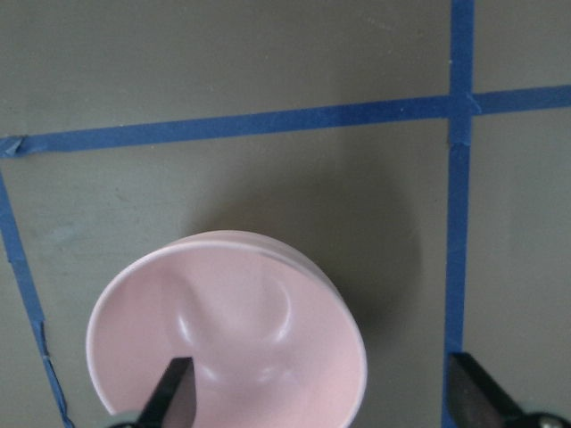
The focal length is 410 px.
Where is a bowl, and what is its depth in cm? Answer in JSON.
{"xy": [235, 300], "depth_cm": 22.1}
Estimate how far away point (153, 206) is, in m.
0.212
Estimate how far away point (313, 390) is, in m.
0.207
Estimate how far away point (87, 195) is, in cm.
21.2
